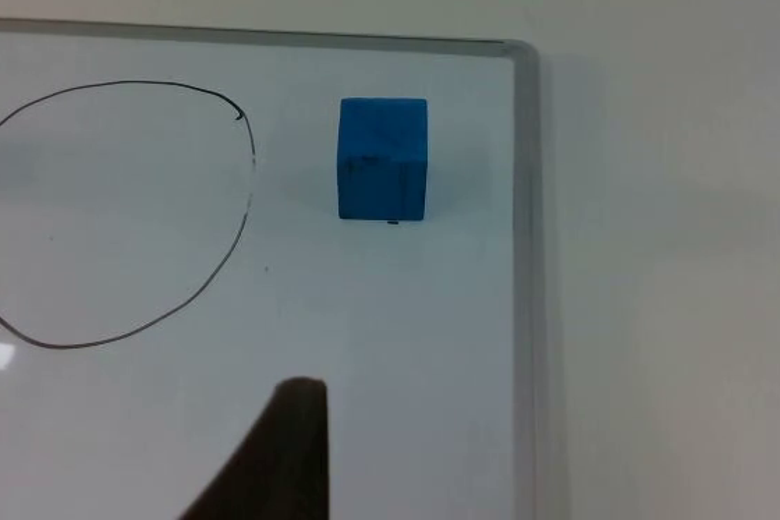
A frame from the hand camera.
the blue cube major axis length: 6.8 cm
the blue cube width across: 4.8 cm
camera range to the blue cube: 46.0 cm
